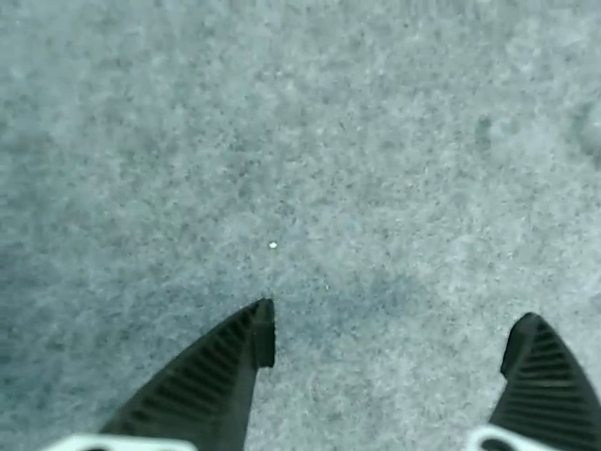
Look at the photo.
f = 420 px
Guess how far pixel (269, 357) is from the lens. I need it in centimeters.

Depth: 11.3 cm.

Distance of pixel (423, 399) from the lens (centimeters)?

I'd estimate 14.5 cm.

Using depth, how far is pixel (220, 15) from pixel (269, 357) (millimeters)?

It comes to 106 mm.

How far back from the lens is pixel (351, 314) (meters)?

Approximately 0.142 m.

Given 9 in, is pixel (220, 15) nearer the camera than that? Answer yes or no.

yes

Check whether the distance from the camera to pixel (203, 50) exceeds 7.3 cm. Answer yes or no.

yes

